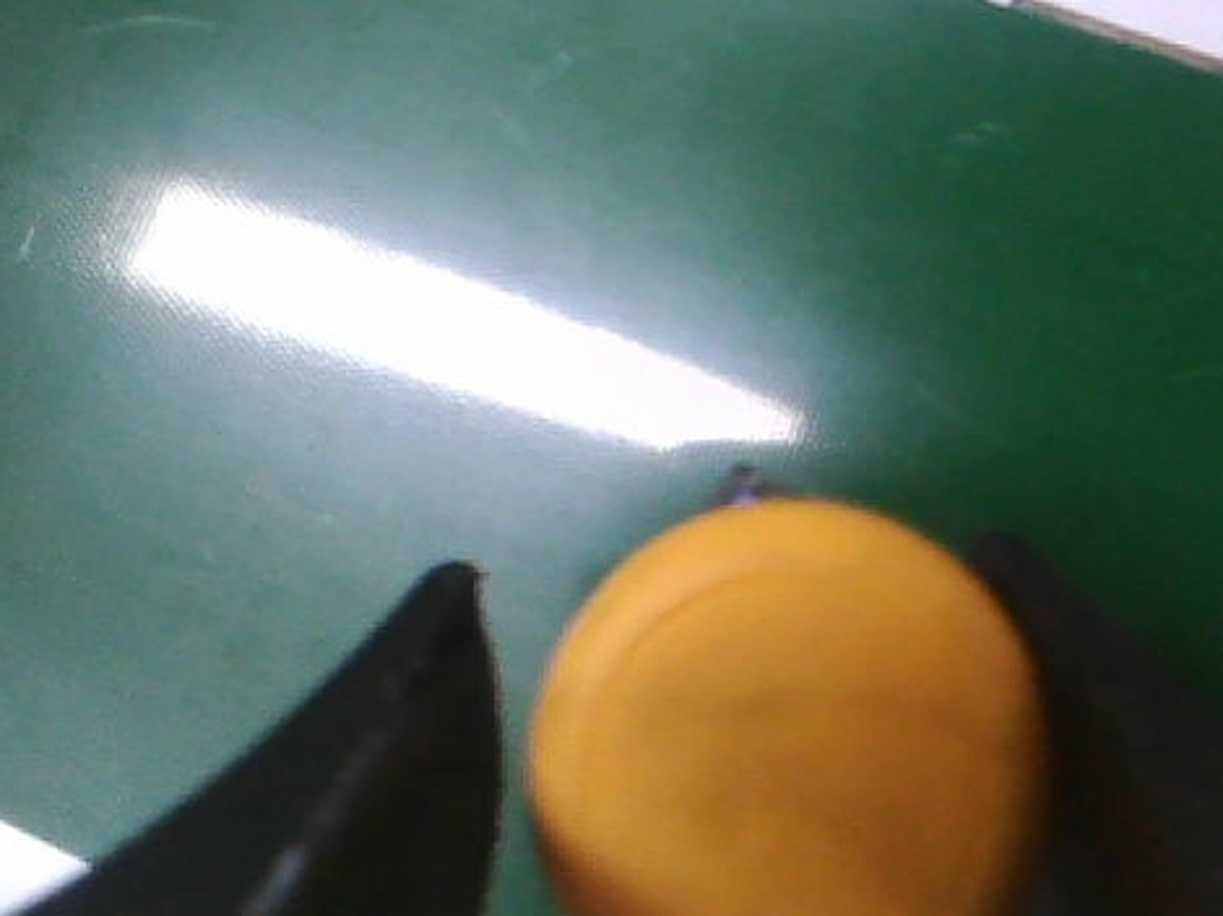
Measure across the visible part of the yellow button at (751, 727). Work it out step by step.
Actual size ≈ 3.8 cm
Edge pixels: (534, 727), (1042, 727)
Size in the image = 1042 - 534 = 508 px
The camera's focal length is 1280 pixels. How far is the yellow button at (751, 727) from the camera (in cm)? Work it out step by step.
Depth = focal length · actual size / size in the image = 1280 · 3.8 / 508 = 9.6 cm
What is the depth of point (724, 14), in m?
0.178
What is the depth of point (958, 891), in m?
0.090
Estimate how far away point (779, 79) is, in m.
0.176
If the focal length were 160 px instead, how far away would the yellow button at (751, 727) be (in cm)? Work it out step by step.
Depth = focal length · actual size / size in the image = 160 · 3.8 / 508 = 1.2 cm
